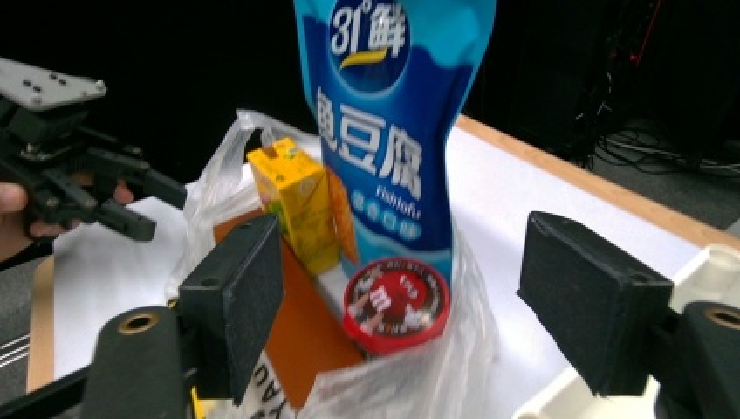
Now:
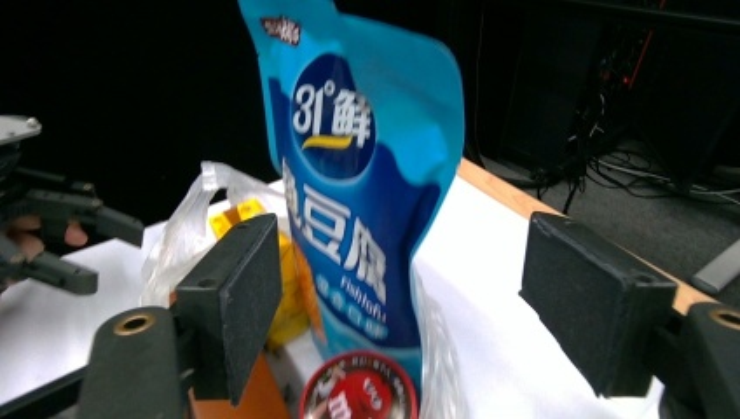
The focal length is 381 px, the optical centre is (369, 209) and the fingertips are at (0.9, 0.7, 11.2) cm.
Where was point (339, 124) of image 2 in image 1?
[375, 39]
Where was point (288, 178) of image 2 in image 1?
[324, 105]
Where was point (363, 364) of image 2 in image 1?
[398, 266]
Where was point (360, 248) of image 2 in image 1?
[395, 153]
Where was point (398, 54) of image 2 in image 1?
out of view
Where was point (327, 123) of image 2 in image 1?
[363, 39]
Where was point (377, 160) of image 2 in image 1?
[412, 63]
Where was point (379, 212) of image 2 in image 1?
[413, 110]
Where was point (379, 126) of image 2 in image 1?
[414, 30]
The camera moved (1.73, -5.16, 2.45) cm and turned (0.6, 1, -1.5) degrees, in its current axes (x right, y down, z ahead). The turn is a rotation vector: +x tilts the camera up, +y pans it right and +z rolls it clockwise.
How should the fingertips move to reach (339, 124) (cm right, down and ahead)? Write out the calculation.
Same point in image 1: (375, 39)
Lens distortion: small
Corrected for the turn = (375, 39) rotated by (-0.6, -1, 1.5) degrees = (373, 44)
Shift in y = 44 - 124 = -80 px
Pixels from centre = 44 - 209 = -165 px
Depth = (focal length * move down - pixels from centre * move ahead) / shift = (381 * (-5.16) - (-165) * 2.45) / (-80) = (-1965.96 - (-404.25)) / (-80) = -1561.71 / (-80) = 19.5 cm
Right of the camera = (x - centre x) * depth / focal length = (339 - 369) * 19.5 / 381 = -1.5 cm
Down from the camera = (y - centre y) * depth / focal length = (124 - 209) * 19.5 / 381 = -4.4 cm
Offset = (right, down, depth) - fingertips = (-1.5, -4.4, 19.5) - (0.9, 0.7, 11.2) = (-2.4, -5.1, 8.3) cm
Between the fingers? no
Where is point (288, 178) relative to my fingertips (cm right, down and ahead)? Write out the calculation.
Same point in image 1: (324, 105)
Lens distortion: small
Corrected for the turn = (324, 105) rotated by (-0.6, -1, 1.5) degrees = (320, 108)
Shift in y = 108 - 178 = -70 px
Pixels from centre = 108 - 209 = -101 px
Depth = (focal length * move down - pixels from centre * move ahead) / shift = (381 * (-5.16) - (-101) * 2.45) / (-70) = (-1965.96 - (-247.45)) / (-70) = -1718.51 / (-70) = 24.6 cm
Right of the camera = (x - centre x) * depth / focal length = (288 - 369) * 24.6 / 381 = -5.2 cm
Down from the camera = (y - centre y) * depth / focal length = (178 - 209) * 24.6 / 381 = -2.0 cm
Offset = (right, down, depth) - fingertips = (-5.2, -2.0, 24.6) - (0.9, 0.7, 11.2) = (-6.1, -2.7, 13.4) cm
Between the fingers? no
